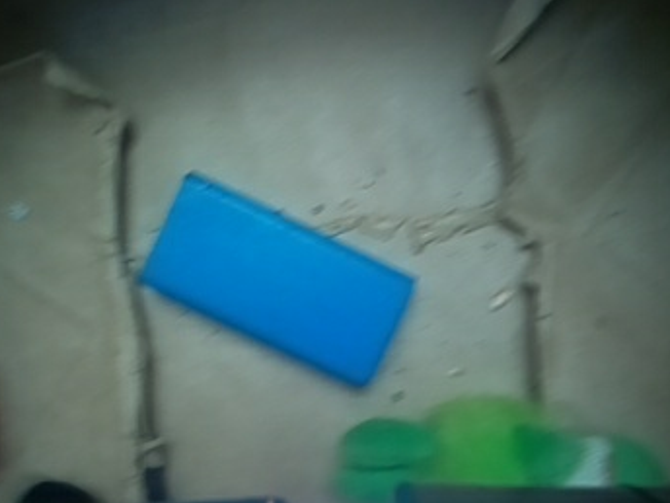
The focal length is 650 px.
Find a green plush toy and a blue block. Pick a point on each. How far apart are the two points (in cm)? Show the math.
Green plush toy: pixel (483, 439), depth ~ 16.0 cm
Blue block: pixel (236, 260), depth ~ 15.9 cm
Offset in the image plane ~ 7.6 cm
Depth offset = 16.0 - 15.9 = 0.1 cm
Distance = sqrt(offset in the image plane**2 + depth offset**2) = sqrt(7.6**2 + 0.1**2) = 7.6 cm
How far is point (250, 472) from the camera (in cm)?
17.3
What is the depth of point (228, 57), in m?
0.176
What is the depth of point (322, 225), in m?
0.174
